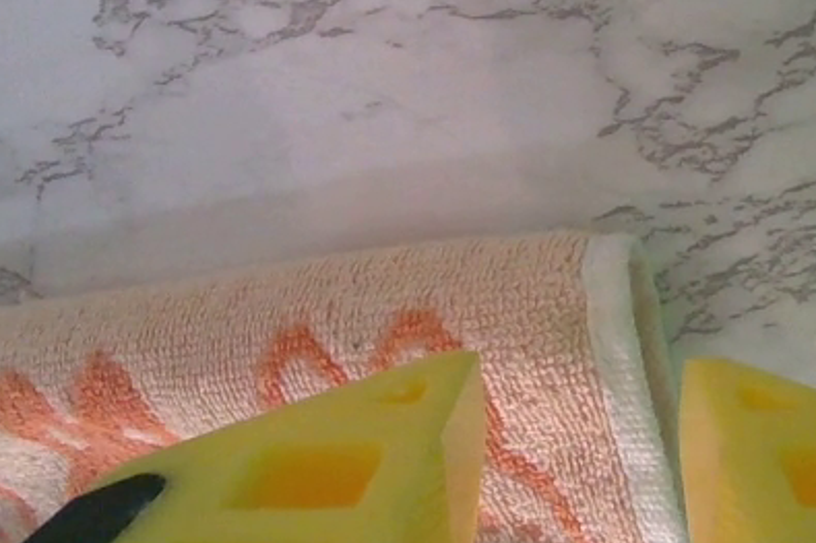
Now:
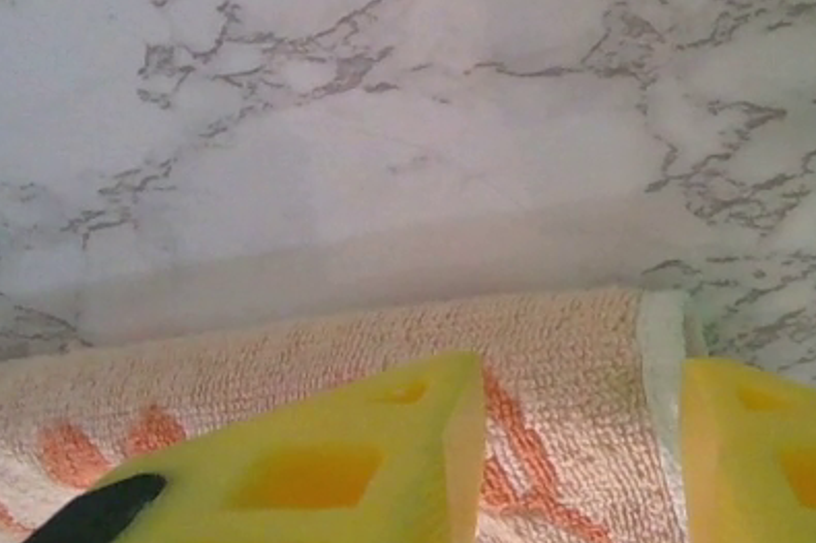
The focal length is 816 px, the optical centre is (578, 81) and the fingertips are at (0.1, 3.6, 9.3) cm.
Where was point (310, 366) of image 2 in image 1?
[257, 310]
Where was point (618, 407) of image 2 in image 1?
[561, 347]
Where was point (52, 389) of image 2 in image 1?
[0, 337]
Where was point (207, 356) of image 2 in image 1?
[155, 303]
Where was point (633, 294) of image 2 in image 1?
[580, 236]
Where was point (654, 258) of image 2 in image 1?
[606, 204]
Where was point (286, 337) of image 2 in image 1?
[233, 283]
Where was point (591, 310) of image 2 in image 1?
[538, 251]
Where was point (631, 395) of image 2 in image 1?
[574, 335]
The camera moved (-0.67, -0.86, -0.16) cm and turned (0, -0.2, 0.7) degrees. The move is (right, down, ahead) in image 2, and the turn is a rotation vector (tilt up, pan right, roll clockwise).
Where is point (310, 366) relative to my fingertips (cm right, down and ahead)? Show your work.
Same point in image 1: (257, 310)
Lens distortion: small
Without the rotation = (257, 310) rotated by (0, 0.2, -0.7) degrees = (263, 314)
Parallax in y = 314 - 366 = -52 px
Pixels from centre = 314 - 81 = 233 px
Depth = (focal length · move down - pixels from centre · move ahead) / parallax = (816 · (-0.86) - 233 · (-0.16)) / (-52) = (-701.76 - (-37.28)) / (-52) = -664.48 / (-52) = 12.8 cm
Right of the camera = (x - centre x) · depth / focal length = (310 - 578) · 12.8 / 816 = -4.2 cm
Down from the camera = (y - centre y) · depth / focal length = (366 - 81) · 12.8 / 816 = 4.5 cm
Offset = (right, down, depth) - fingertips = (-4.2, 4.5, 12.8) - (0.1, 3.6, 9.3) = (-4.3, 0.9, 3.5) cm
Between the fingers? no
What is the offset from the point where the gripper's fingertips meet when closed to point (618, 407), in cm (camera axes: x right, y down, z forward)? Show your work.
Same point in image 1: (561, 347)
Lens distortion: small
Without the rotation = (561, 347) rotated by (0, 0.2, -0.7) degrees = (567, 347)
Parallax in y = 347 - 407 = -60 px
Pixels from centre = 347 - 81 = 266 px
Depth = (focal length · move down - pixels from centre · move ahead) / parallax = (816 · (-0.86) - 266 · (-0.16)) / (-60) = (-701.76 - (-42.56)) / (-60) = -659.2 / (-60) = 11.0 cm
Right of the camera = (x - centre x) · depth / focal length = (618 - 578) · 11.0 / 816 = 0.5 cm
Down from the camera = (y - centre y) · depth / focal length = (407 - 81) · 11.0 / 816 = 4.4 cm
Offset = (right, down, depth) - fingertips = (0.5, 4.4, 11.0) - (0.1, 3.6, 9.3) = (0.4, 0.8, 1.7) cm
Between the fingers? maybe
